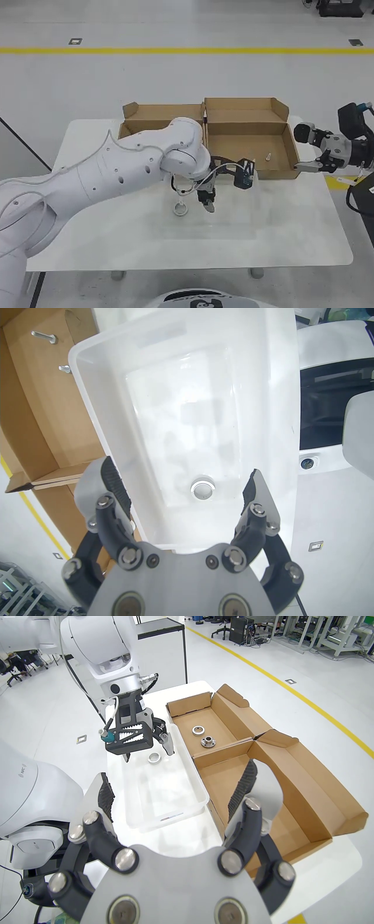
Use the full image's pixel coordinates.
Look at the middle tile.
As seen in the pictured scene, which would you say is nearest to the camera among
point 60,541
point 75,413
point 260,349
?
point 260,349

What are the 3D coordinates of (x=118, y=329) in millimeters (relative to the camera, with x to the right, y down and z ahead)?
(-63, -134, 129)

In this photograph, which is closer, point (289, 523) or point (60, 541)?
point (289, 523)

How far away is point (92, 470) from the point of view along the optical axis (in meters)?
0.092

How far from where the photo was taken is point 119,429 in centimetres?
20.2

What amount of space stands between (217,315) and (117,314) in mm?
165

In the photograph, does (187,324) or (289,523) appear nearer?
(187,324)

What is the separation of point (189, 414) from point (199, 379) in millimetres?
56

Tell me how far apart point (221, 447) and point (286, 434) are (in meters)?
0.108

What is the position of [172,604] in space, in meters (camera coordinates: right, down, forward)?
(-0.004, 0.051, 0.047)

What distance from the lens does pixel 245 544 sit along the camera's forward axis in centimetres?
6.7

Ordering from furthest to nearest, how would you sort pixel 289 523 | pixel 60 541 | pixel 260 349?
pixel 60 541 → pixel 289 523 → pixel 260 349

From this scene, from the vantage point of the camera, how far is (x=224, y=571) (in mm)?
56

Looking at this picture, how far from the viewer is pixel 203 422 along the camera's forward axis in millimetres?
240

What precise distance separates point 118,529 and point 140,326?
0.597ft

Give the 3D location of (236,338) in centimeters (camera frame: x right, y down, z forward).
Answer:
(7.7, -18.1, 19.0)

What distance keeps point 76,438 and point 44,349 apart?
165 millimetres

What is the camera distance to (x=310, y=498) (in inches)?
36.43

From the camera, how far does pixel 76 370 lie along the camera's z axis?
14.4 centimetres

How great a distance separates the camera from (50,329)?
0.671ft

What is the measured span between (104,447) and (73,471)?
144 mm

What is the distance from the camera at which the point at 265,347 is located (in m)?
0.189

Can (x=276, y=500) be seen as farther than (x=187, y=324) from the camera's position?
Yes
